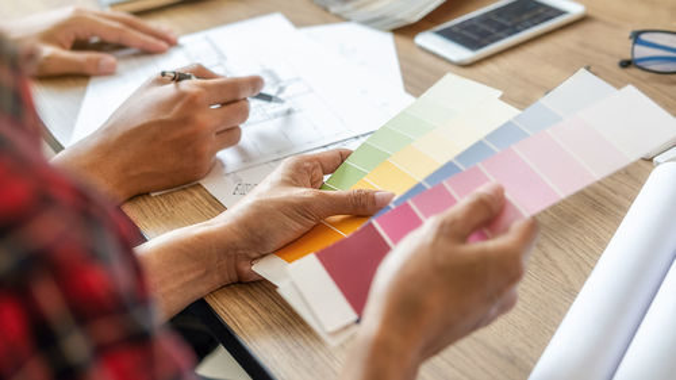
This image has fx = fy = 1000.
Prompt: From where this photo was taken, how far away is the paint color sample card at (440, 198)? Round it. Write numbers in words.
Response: twenty-seven inches

